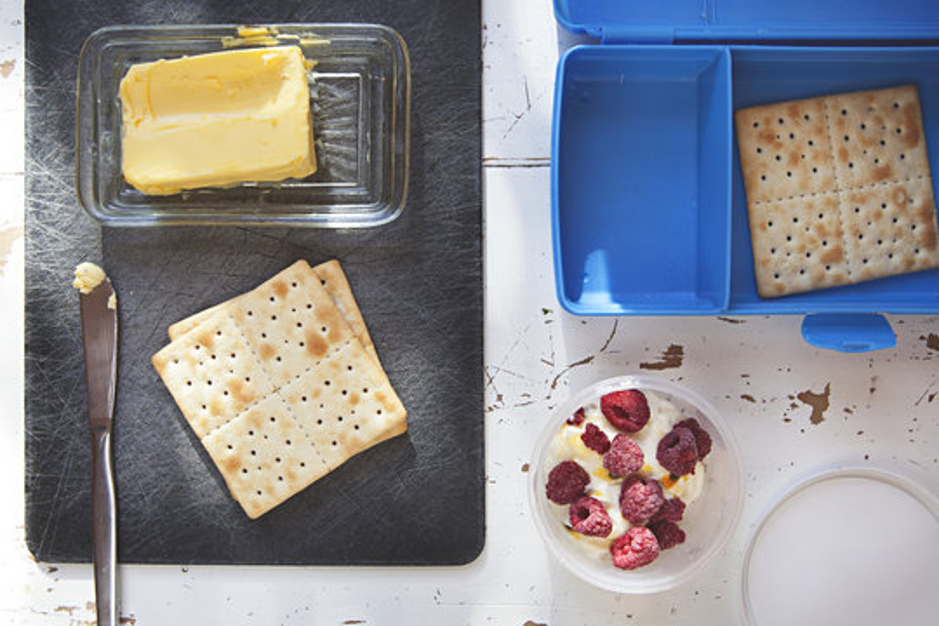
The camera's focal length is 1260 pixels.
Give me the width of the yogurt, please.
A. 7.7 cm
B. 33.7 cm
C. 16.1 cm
A. 7.7 cm
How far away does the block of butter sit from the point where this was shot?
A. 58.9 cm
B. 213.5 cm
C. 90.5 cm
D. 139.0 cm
A. 58.9 cm
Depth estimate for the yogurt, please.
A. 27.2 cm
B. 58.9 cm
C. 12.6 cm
B. 58.9 cm
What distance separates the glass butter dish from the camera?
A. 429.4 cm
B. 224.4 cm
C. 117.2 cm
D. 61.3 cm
D. 61.3 cm
